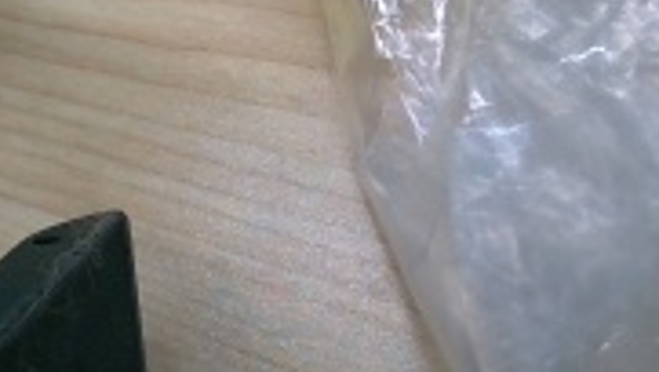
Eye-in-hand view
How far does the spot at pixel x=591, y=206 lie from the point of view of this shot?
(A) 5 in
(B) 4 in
B
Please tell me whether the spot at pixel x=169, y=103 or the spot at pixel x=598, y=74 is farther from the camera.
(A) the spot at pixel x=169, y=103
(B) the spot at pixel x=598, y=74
A
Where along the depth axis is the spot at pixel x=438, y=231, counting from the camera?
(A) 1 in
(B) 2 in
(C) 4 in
C
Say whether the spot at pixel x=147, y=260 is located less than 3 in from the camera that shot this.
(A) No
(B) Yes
A
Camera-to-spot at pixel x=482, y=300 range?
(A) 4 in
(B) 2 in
A
